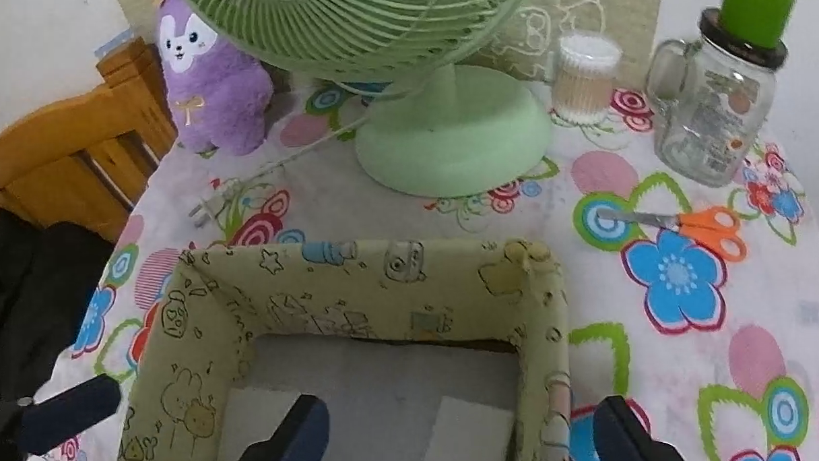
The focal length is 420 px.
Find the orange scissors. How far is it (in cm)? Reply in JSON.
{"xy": [693, 226], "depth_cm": 28.6}
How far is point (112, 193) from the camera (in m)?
0.562
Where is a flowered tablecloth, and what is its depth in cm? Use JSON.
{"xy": [767, 371], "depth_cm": 22.7}
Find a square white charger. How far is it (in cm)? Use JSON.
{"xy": [474, 445], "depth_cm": 19.6}
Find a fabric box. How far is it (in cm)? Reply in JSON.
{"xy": [545, 331], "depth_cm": 15.7}
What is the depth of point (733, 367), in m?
0.232
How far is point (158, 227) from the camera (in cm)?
33.6
